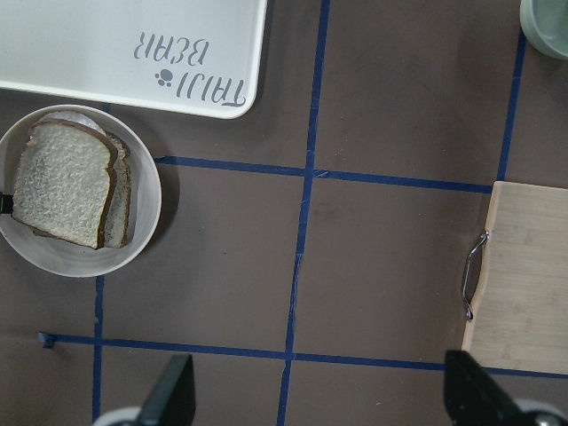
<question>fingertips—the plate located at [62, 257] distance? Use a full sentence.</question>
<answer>The Euclidean distance from the gripper fingertips to the plate located at [62, 257] is 0.444 m.</answer>
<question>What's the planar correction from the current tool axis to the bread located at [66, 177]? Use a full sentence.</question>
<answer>To center the bread located at [66, 177] on the tool axis, the gripper moves 0.254 m to the left and 0.071 m up.</answer>
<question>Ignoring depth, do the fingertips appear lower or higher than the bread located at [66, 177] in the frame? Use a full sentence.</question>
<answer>The fingertips are lower in the frame.</answer>
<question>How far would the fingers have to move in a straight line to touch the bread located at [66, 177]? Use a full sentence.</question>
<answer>Distance from the claw tips to the bread located at [66, 177] is estimated at 0.399 m.</answer>
